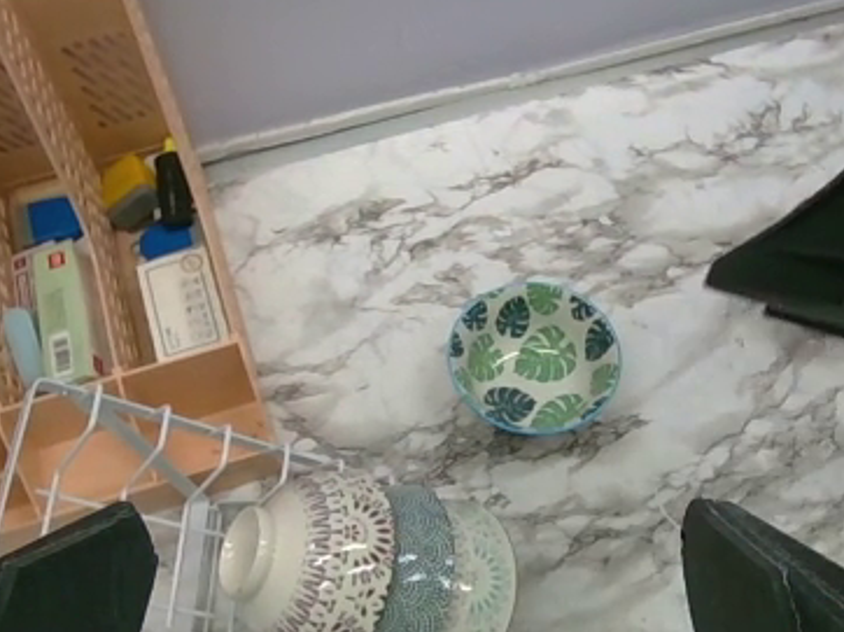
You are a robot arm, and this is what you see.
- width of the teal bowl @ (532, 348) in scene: 12.2cm.
